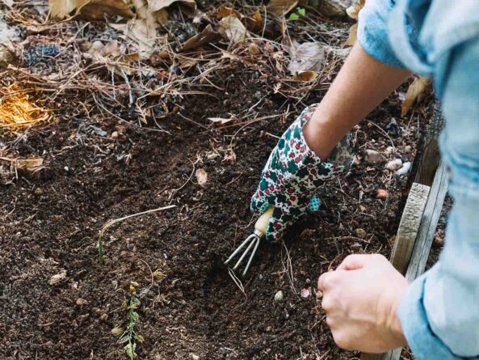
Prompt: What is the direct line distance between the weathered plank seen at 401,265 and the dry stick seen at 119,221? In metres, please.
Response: ~0.46 m

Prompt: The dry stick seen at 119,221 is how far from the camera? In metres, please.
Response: ~1.27 m

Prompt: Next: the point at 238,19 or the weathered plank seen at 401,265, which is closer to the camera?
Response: The weathered plank seen at 401,265

